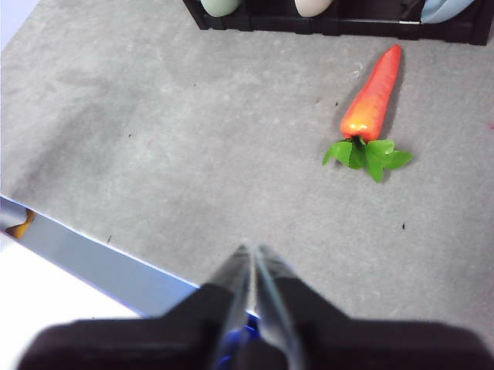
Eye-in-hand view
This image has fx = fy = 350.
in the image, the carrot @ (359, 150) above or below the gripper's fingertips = above
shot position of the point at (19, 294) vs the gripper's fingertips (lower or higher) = lower
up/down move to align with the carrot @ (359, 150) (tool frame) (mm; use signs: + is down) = 25
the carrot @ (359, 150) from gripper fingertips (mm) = 256
